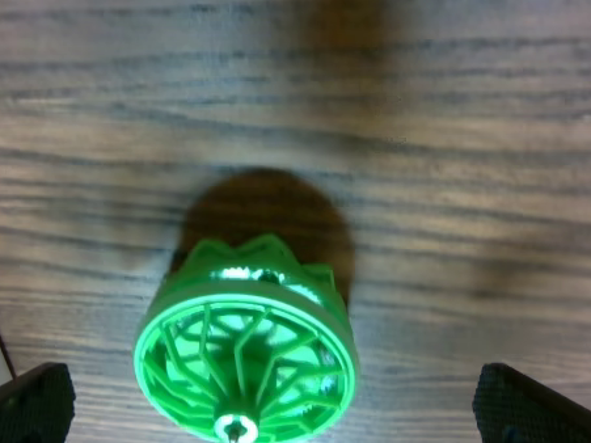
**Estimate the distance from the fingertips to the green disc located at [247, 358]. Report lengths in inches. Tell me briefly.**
Around 0.4 inches to the green disc located at [247, 358].

